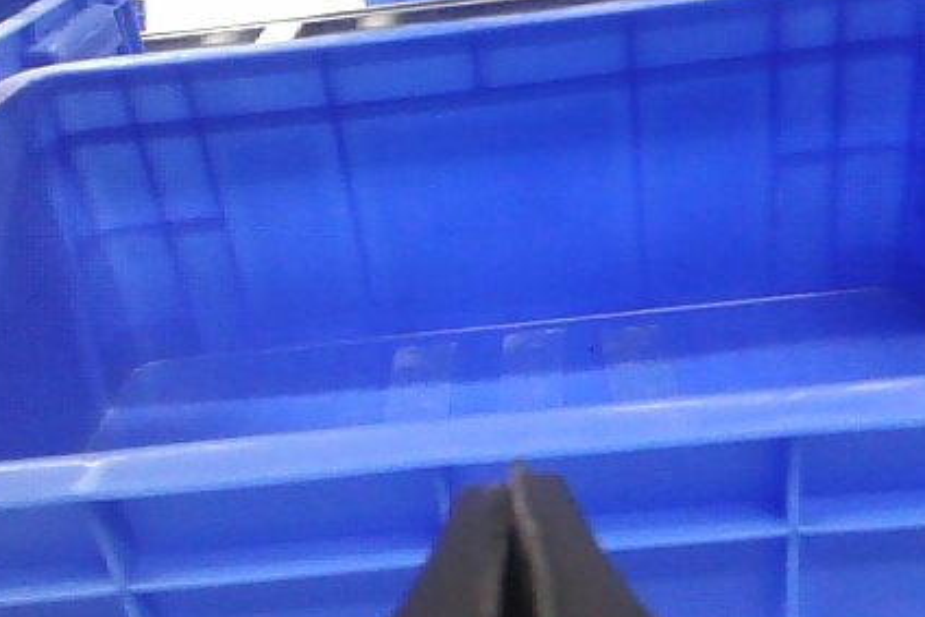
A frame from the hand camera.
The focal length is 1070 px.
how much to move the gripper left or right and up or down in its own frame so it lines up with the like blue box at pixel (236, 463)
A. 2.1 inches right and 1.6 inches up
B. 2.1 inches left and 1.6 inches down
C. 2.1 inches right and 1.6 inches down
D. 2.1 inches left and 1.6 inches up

B

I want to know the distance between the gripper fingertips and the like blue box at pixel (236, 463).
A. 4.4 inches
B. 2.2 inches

A

